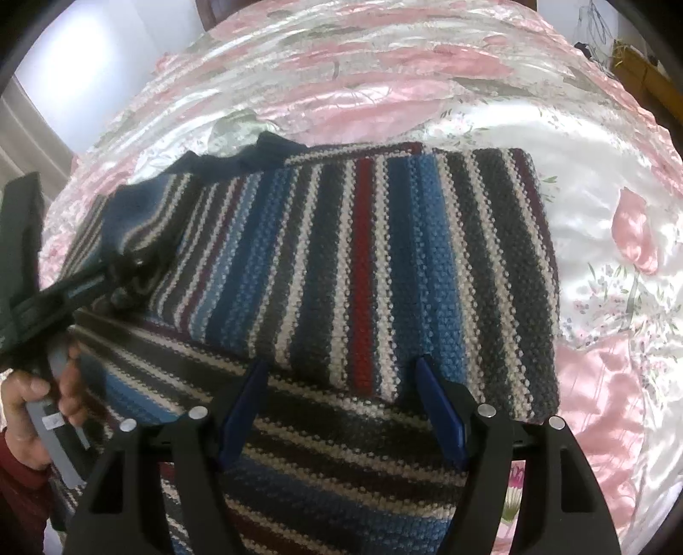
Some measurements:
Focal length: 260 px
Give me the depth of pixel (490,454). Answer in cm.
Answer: Looks like 5.1 cm.
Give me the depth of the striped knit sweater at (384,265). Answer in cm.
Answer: Looks like 13.9 cm.
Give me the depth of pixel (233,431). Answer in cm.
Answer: Looks like 7.0 cm.
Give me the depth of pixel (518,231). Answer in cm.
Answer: Looks like 11.6 cm.
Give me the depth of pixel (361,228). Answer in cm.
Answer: Looks like 15.3 cm.
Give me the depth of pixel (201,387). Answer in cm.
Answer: Looks like 14.0 cm.
